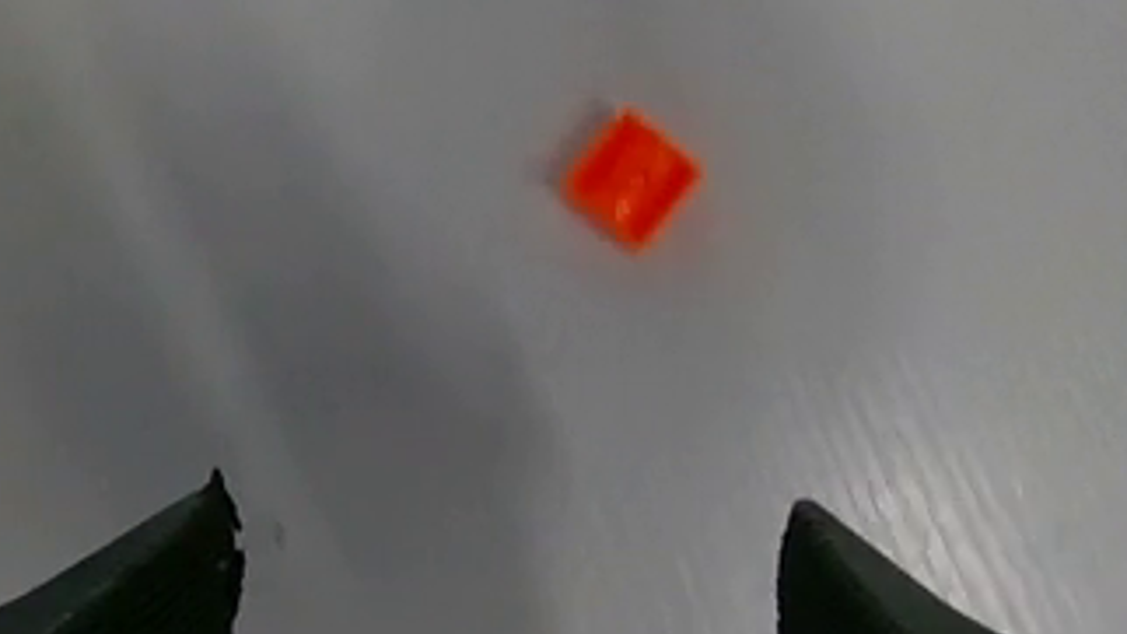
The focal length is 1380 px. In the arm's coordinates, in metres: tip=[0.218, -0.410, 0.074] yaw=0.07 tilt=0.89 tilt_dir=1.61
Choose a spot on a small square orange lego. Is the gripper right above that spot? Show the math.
Small square orange lego: at (635, 176)
Where the gripper would land: (504, 481)
Offset right in the image ≈ 0.019 m
Offset up in the image ≈ 0.047 m
Image right, in the arm's axes = (cos(yaw), sin(yaw)) = (cos(0.07), sin(0.07)) = (0.998, 0.070)
Image up, in the arm's axes = (-sin(yaw), cos(yaw)) = (-0.070, 0.998)
Move = offset right × image right + offset up × image up = 0.019 × (0.998, 0.070) + 0.047 × (-0.070, 0.998) = (0.016, 0.048) m
New position = tip + move = (0.218, -0.410) + (0.016, 0.048) = (0.234, -0.362) m
Distance to move = √(0.016² + 0.048²) = 0.051 m
Lined up (within 0.02 m)? 0.051 ≥ 0.02, so no
